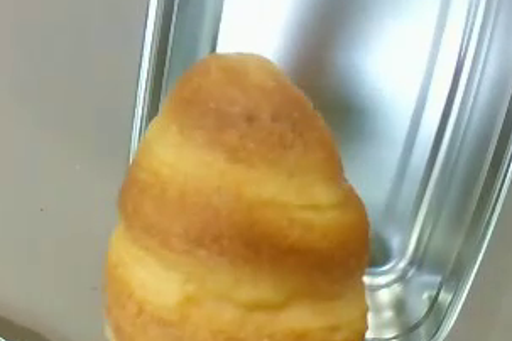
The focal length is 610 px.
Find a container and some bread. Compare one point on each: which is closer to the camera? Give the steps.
Container: pixel (414, 32), depth: about 22.4 cm
Bread: pixel (235, 269), depth: about 9.6 cm
Depths: 9.6 < 22.4
Answer: bread
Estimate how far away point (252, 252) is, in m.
0.10
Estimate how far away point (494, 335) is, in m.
0.27
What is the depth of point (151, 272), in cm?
10.0
